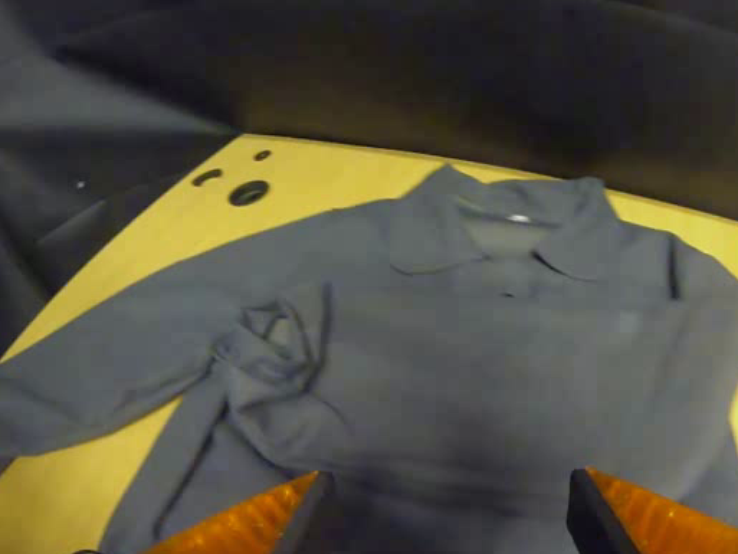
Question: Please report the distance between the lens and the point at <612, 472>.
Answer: About 9 inches

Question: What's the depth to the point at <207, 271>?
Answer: About 18 inches

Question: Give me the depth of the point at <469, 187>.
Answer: About 18 inches

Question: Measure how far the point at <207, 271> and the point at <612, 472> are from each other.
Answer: About 16 inches

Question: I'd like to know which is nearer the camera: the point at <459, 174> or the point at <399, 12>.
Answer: The point at <399, 12>

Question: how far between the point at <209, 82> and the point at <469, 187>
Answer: About 15 inches

